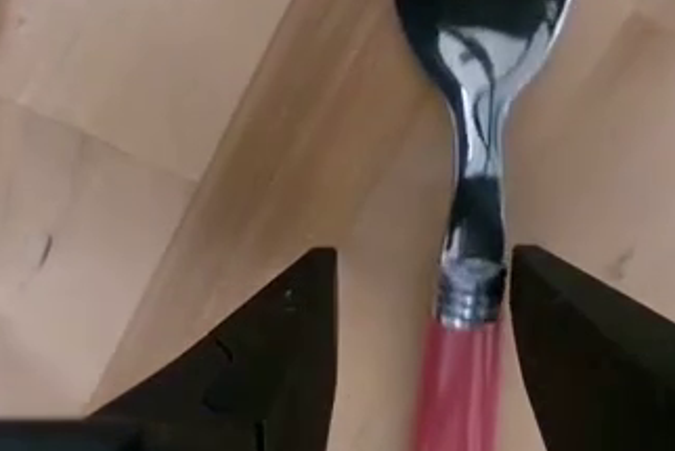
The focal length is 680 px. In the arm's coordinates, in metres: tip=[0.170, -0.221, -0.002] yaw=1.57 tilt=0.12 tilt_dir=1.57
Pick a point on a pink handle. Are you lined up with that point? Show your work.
Pink handle: at (453, 414)
Spot straight below the gripper: (408, 260)
Offset right in the picture ≈ 0.007 m
Offset up in the picture ≈ -0.027 m
Picture right, in the arm's axes = (cos(yaw), sin(yaw)) = (cos(1.57), sin(1.57)) = (0.001, 1.000)
Picture up, in the arm's axes = (-sin(yaw), cos(yaw)) = (-1.000, 0.001)
Move = offset right × picture right + offset up × picture up = 0.007 × (0.001, 1.000) + (-0.027) × (-1.000, 0.001) = (0.027, 0.007) m
New position = tip + move = (0.170, -0.221) + (0.027, 0.007) = (0.197, -0.214) m
Length of the move = √(0.027² + 0.007²) = 0.028 m
Lined up (within 0.02 m)? 0.028 ≥ 0.02, so no
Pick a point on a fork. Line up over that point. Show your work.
Fork: at (487, 15)
Spot straight below the gripper: (408, 260)
Offset right in the picture ≈ 0.009 m
Offset up in the picture ≈ 0.042 m
Picture right, in the arm's axes = (cos(yaw), sin(yaw)) = (cos(1.57), sin(1.57)) = (0.001, 1.000)
Picture up, in the arm's axes = (-sin(yaw), cos(yaw)) = (-1.000, 0.001)
Move = offset right × picture right + offset up × picture up = 0.009 × (0.001, 1.000) + 0.042 × (-1.000, 0.001) = (-0.042, 0.009) m
New position = tip + move = (0.170, -0.221) + (-0.042, 0.009) = (0.128, -0.212) m
Length of the move = √((-0.042)² + 0.009²) = 0.043 m
Lined up already (within 0.02 m)? 0.043 ≥ 0.02, so no
